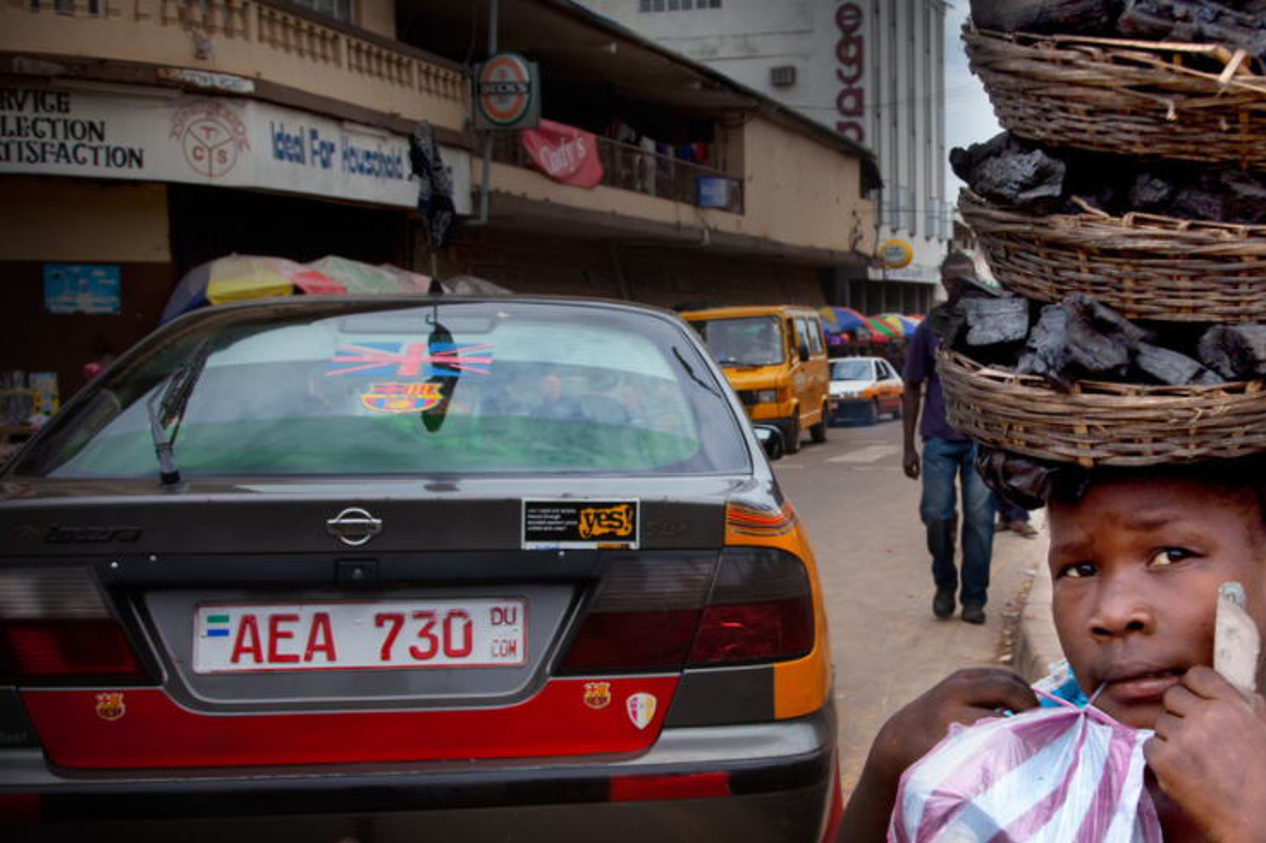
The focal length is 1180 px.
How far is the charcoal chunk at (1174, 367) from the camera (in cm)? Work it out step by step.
Edge pixels: (1135, 356), (1224, 382)
True span ≈ 9.2 cm
Apparent span = √((1224 − 1135)² + (382 − 356)²) = 93 px
Distance = focal length × true span / apparent span = 1180 × 9.2 / 93 = 116.7 cm
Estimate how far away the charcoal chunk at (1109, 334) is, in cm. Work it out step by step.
Edge pixels: (1062, 303), (1137, 347)
True span ≈ 8.8 cm
Apparent span = √((1137 − 1062)² + (347 − 303)²) = 87 px
Distance = focal length × true span / apparent span = 1180 × 8.8 / 87 = 119.4 cm
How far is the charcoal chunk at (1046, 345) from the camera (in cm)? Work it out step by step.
Edge pixels: (1061, 304), (1062, 385)
True span ≈ 8.2 cm
Apparent span = √((1062 − 1061)² + (385 − 304)²) = 81 px
Distance = focal length × true span / apparent span = 1180 × 8.2 / 81 = 119.5 cm
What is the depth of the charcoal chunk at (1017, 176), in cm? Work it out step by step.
Edge pixels: (971, 168), (1062, 202)
True span ≈ 10.3 cm
Apparent span = √((1062 − 971)² + (202 − 168)²) = 97 px
Distance = focal length × true span / apparent span = 1180 × 10.3 / 97 = 125.3 cm
